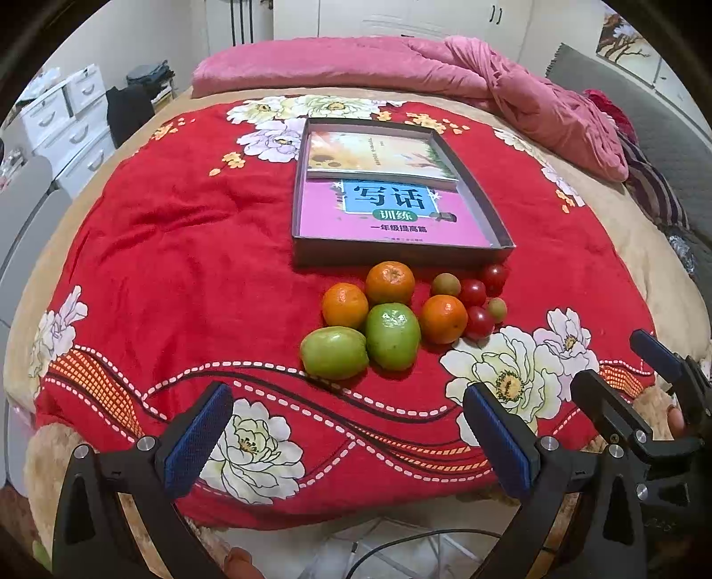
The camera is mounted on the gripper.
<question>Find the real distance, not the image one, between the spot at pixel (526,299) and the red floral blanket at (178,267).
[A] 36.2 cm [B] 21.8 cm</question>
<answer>A</answer>
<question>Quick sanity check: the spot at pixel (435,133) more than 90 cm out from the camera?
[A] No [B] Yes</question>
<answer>A</answer>
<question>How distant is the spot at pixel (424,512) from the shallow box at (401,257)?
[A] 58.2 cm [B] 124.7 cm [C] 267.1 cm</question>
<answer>A</answer>
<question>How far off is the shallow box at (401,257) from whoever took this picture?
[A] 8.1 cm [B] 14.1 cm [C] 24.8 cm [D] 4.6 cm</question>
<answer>C</answer>
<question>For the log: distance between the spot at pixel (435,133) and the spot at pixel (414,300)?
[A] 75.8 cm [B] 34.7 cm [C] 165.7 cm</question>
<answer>B</answer>
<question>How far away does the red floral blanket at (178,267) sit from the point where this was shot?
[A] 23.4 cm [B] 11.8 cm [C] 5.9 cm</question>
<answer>A</answer>
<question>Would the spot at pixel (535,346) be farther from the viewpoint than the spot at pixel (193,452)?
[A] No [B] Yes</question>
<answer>B</answer>
